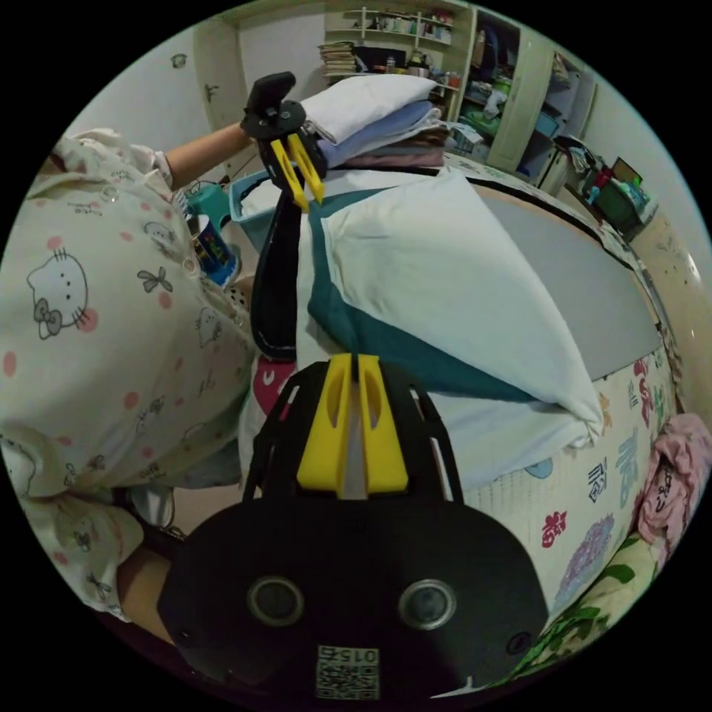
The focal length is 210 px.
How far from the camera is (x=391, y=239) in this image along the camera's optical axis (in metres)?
0.44

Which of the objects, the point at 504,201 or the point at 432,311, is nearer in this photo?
the point at 432,311

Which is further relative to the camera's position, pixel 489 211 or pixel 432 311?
pixel 489 211

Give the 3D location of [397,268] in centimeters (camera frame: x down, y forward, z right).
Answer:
(-19.8, 40.8, 8.3)

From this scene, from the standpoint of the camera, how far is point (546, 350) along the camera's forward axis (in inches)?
14.25

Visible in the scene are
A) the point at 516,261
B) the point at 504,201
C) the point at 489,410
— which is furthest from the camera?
the point at 504,201

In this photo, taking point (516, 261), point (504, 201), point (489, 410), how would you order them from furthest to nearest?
point (504, 201) > point (516, 261) > point (489, 410)

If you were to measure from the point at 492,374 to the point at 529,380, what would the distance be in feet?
0.34

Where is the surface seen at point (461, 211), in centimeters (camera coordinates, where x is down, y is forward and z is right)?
(-47.2, 50.7, 32.6)

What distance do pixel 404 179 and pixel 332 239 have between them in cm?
46.2

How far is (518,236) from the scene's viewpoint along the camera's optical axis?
0.50 m

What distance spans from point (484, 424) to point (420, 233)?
1.502 ft

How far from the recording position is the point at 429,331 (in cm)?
36.0

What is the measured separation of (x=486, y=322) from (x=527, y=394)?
16.9 cm

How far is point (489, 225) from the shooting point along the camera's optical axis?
0.50 m

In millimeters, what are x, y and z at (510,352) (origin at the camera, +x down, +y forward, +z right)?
(-21, 355, 308)

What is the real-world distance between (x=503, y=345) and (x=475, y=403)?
144 millimetres

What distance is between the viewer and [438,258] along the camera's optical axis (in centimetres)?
42.6

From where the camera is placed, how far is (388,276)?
0.40 meters

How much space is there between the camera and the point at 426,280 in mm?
401

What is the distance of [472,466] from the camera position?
30.4 cm

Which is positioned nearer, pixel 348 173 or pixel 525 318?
pixel 525 318

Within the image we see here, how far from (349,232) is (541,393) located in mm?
556
